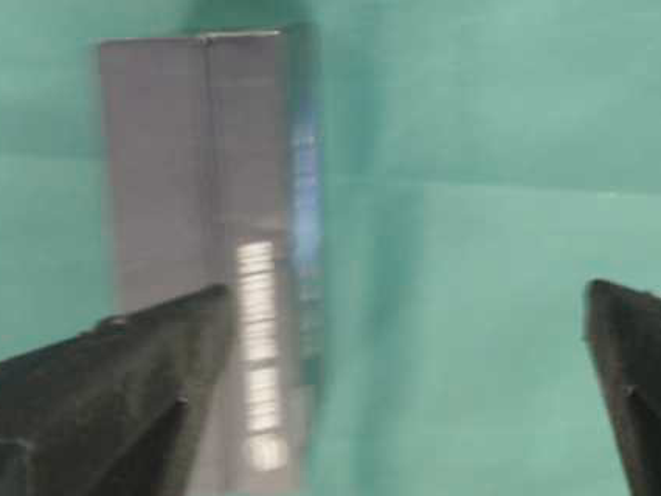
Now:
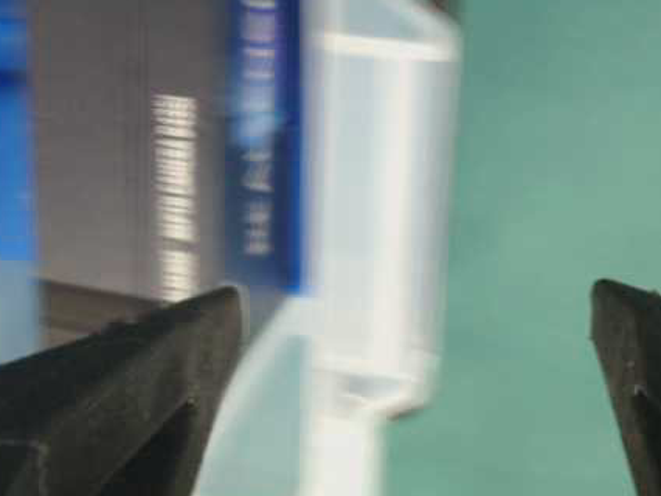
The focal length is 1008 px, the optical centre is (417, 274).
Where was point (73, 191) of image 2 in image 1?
out of view
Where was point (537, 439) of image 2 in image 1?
out of view
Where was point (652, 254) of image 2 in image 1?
out of view
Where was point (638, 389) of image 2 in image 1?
on the gripper
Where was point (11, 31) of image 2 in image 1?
out of view
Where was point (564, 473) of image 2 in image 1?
out of view
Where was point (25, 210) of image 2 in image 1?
out of view
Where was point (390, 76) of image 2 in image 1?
out of view
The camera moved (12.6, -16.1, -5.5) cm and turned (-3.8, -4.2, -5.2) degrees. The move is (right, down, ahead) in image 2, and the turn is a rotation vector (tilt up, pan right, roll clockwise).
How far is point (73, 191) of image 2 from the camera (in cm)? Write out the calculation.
Match in image 1: out of view, so can't triangulate
Depth ≈ 27.2 cm
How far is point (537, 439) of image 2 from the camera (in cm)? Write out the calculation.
Match in image 1: out of view, so can't triangulate
Depth ≈ 40.5 cm
